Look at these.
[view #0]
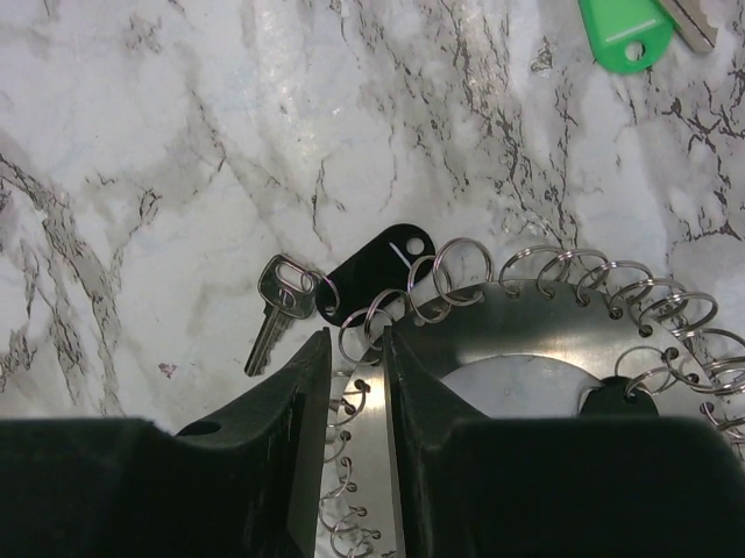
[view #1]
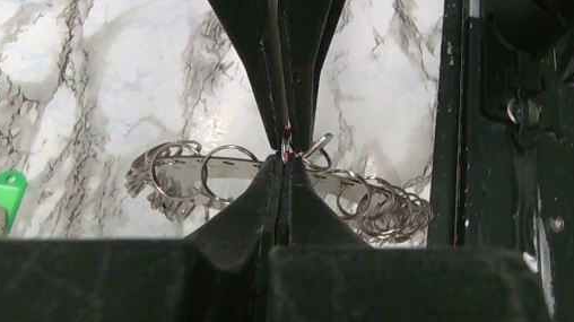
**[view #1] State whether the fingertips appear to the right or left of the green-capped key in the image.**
Right

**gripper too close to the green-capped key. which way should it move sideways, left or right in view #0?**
Left

